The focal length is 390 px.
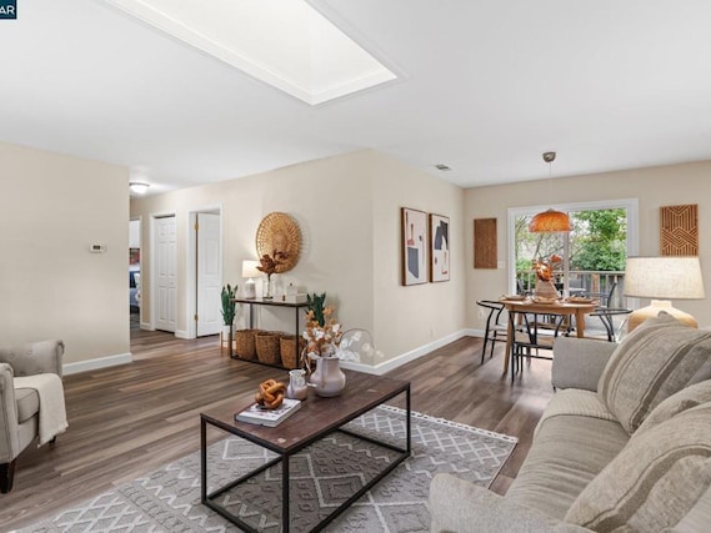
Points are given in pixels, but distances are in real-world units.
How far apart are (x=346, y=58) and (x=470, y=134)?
61.2 inches

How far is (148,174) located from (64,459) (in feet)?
12.5

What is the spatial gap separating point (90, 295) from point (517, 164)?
5.27 metres

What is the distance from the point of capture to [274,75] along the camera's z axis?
2.68 metres

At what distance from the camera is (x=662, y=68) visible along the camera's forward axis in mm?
2572

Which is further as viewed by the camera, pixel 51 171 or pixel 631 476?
pixel 51 171

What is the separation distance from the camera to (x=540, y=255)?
597 cm

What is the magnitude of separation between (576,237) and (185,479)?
565 centimetres

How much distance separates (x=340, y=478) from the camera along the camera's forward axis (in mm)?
2159

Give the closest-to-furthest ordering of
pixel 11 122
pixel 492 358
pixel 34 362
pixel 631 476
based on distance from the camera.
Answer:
1. pixel 631 476
2. pixel 34 362
3. pixel 11 122
4. pixel 492 358

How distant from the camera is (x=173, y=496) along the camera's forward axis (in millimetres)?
1969

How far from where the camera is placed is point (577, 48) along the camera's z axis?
2308 mm

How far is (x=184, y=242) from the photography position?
240 inches

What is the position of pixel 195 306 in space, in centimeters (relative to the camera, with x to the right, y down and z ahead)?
(-254, 63, 611)

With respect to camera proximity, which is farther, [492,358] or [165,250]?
[165,250]

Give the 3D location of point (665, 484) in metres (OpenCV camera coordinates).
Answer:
(0.59, 0.42, 0.77)

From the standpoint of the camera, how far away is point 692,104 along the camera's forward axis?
3151 mm

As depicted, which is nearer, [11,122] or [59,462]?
[59,462]

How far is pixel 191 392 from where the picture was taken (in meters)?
3.58

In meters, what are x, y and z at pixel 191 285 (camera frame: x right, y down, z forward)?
(-2.58, 0.29, 6.08)

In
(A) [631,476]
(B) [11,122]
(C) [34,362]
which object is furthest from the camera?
(B) [11,122]

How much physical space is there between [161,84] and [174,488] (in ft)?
8.25

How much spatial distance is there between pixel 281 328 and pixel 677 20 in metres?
4.33
